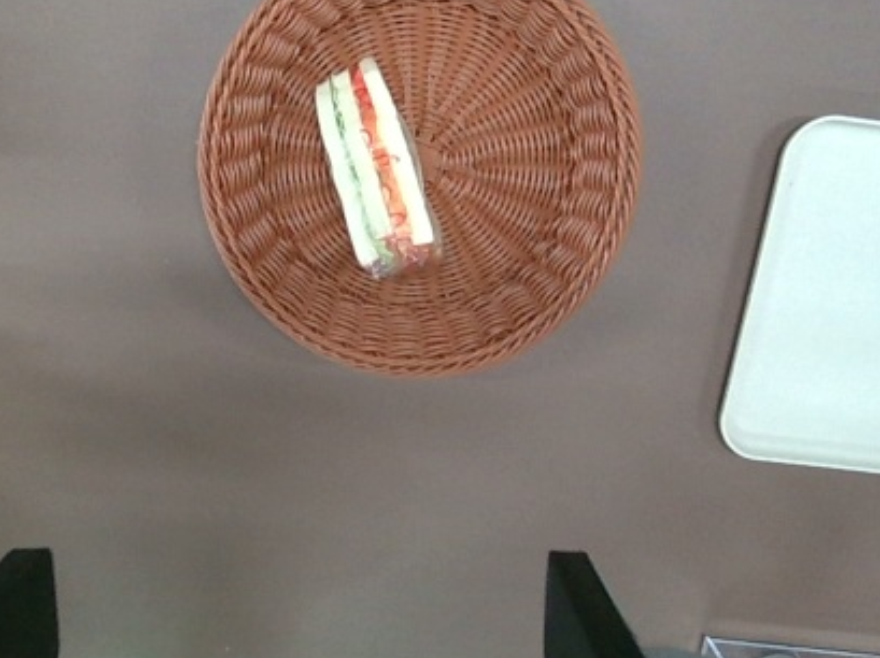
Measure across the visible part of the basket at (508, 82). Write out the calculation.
Physical size ≈ 28.8 cm
Edge pixels: (224, 56), (613, 251)
Size in the image = √((613 − 224)² + (251 − 56)²) = 435 px
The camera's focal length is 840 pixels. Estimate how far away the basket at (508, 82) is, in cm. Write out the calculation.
Distance from the camera = focal length × physical size ÷ size in the image = 840 × 28.8 ÷ 435 = 55.6 cm
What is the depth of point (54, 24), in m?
0.589
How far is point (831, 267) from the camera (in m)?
0.620
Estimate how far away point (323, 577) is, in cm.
69.1
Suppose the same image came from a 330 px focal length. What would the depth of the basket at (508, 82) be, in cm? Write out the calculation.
Distance from the camera = focal length × physical size ÷ size in the image = 330 × 28.8 ÷ 435 = 21.8 cm
